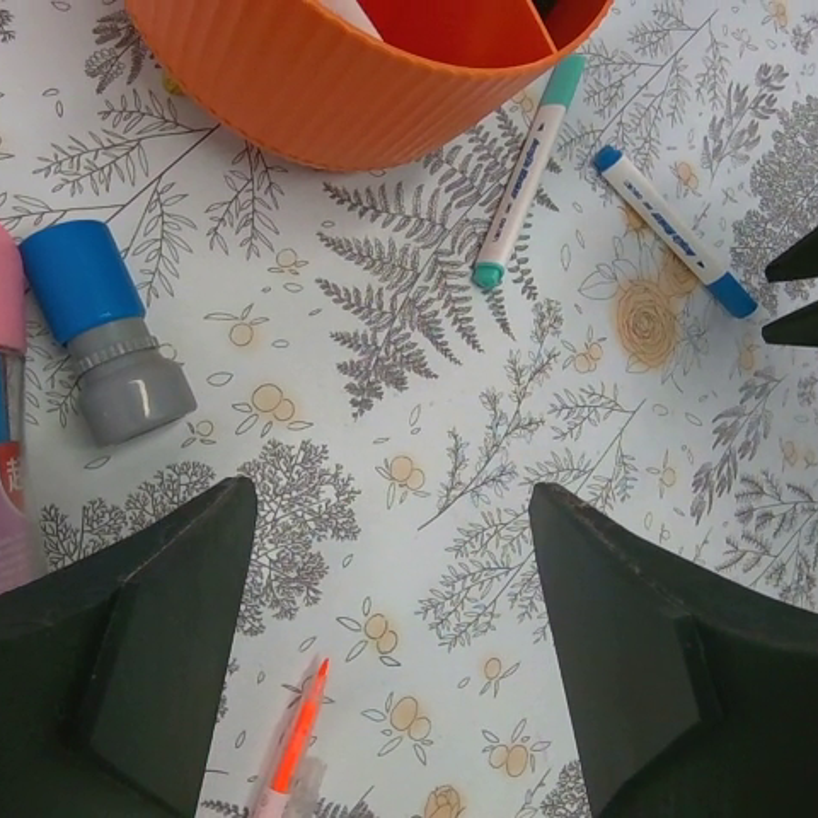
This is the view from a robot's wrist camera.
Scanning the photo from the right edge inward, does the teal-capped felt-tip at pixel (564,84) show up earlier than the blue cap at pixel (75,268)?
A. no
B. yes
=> B
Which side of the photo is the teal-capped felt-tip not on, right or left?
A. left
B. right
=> A
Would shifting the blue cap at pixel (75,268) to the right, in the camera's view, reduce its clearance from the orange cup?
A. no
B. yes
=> B
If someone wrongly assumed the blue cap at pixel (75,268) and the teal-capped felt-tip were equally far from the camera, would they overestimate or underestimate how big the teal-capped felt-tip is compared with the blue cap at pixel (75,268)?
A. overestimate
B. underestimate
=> B
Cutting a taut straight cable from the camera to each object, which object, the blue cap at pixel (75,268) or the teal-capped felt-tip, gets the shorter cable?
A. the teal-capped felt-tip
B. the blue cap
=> B
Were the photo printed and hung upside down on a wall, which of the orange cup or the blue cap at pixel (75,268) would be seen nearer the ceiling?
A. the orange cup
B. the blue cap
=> B
